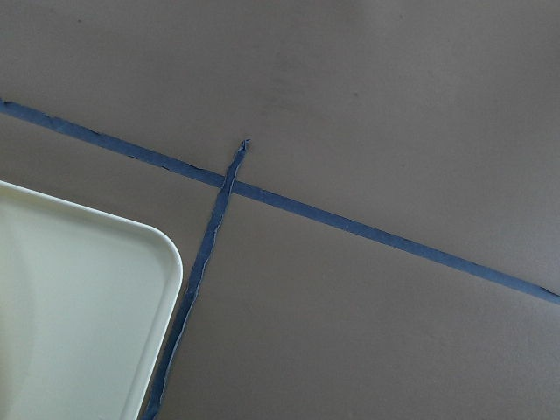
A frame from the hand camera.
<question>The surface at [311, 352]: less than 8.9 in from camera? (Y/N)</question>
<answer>N</answer>
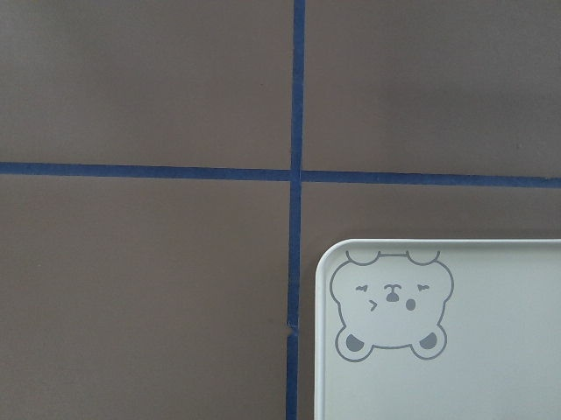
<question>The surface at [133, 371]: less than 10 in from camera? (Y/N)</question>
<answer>N</answer>
